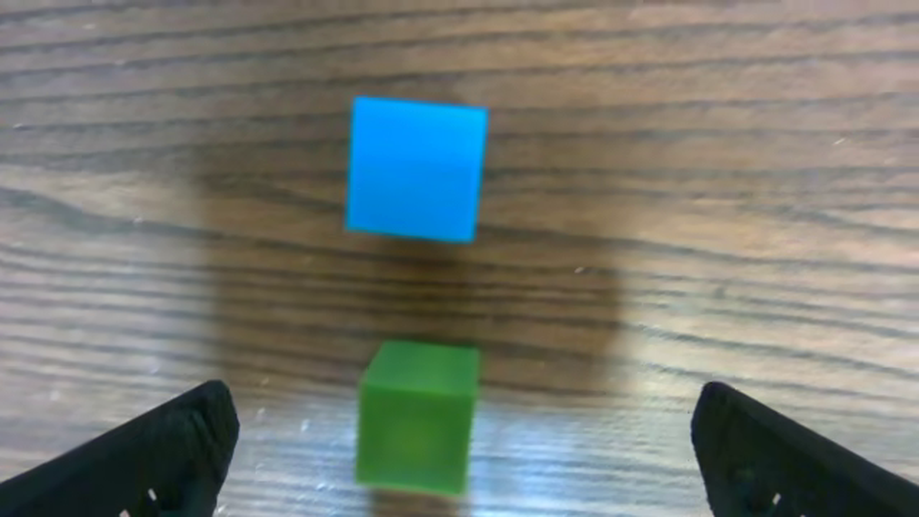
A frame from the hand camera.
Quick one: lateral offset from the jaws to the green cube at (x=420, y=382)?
1cm to the left

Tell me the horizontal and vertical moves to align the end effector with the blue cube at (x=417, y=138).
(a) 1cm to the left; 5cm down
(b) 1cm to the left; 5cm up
(b) 1cm to the left; 5cm up

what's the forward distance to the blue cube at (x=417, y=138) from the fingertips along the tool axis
2cm

